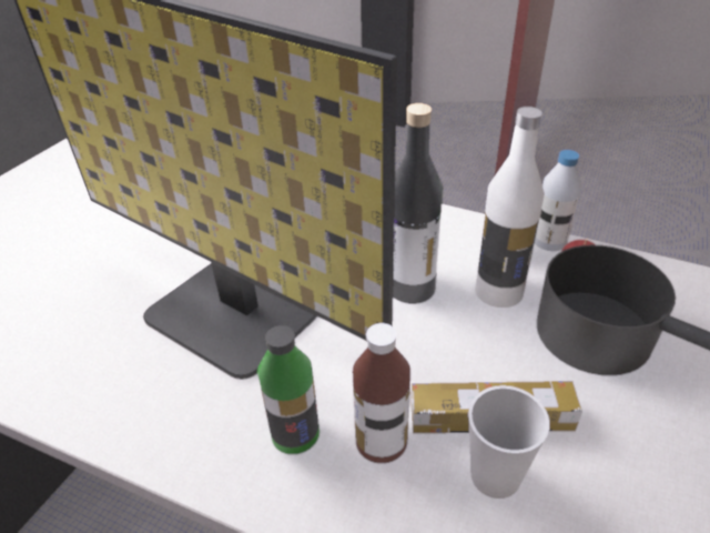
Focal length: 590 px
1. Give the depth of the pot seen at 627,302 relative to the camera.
876 mm.
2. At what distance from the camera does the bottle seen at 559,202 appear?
930 mm.
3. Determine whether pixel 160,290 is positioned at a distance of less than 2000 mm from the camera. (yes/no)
Yes.
